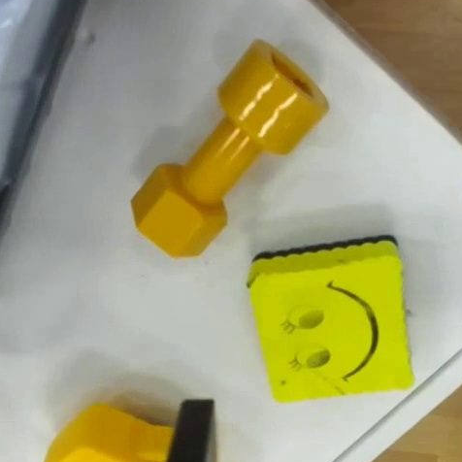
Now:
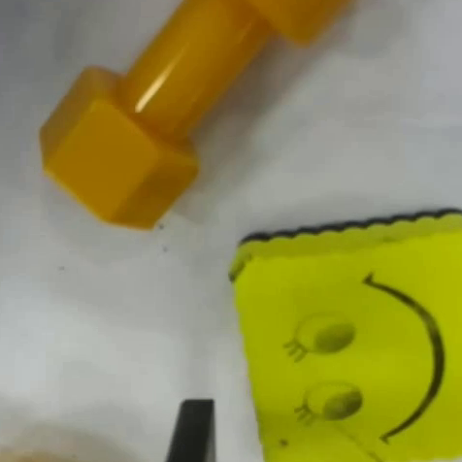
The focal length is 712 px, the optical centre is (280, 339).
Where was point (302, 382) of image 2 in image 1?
[293, 346]
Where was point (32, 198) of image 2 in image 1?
[123, 234]
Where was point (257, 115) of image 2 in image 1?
[261, 182]
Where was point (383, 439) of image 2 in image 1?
[344, 379]
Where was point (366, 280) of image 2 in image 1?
[328, 285]
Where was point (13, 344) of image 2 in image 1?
[112, 323]
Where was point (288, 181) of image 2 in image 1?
[282, 220]
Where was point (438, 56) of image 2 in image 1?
[371, 145]
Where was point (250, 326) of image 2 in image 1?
[260, 314]
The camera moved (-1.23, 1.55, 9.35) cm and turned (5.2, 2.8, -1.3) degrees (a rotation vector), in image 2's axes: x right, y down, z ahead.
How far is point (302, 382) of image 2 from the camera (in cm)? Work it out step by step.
Same point in image 1: (293, 346)
Lens distortion: small
With the camera's turn undone = (293, 346) rotated by (-5.2, -2.8, 1.3) degrees = (257, 411)
Parallax in x = 257 - 302 = -45 px
Pixels from centre = 257 - 280 = -23 px
Depth = (focal length * move right - pixels from centre * move ahead) / parallax = (712 * (-1.23) - (-23) * 9.35) / (-45) = (-875.76 - (-215.05)) / (-45) = -660.71 / (-45) = 14.7 cm
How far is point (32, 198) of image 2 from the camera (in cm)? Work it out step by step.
Same point in image 1: (123, 234)
Lens distortion: small
With the camera's turn undone = (123, 234) rotated by (-5.2, -2.8, 1.3) degrees = (89, 295)
Parallax in y = 295 - 198 = 97 px
Pixels from centre = 295 - 339 = -44 px
Depth = (focal length * move down - pixels from centre * move ahead) / parallax = (712 * 1.55 - (-44) * 9.35) / 97 = (1103.6 - (-411.4)) / 97 = 1515 / 97 = 15.6 cm
